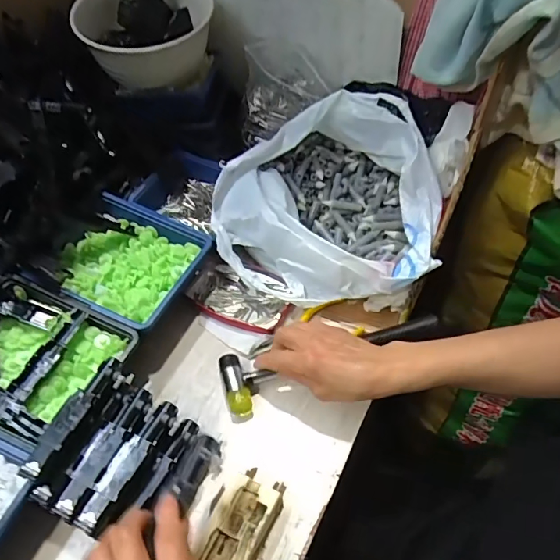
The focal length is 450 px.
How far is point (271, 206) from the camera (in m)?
0.46
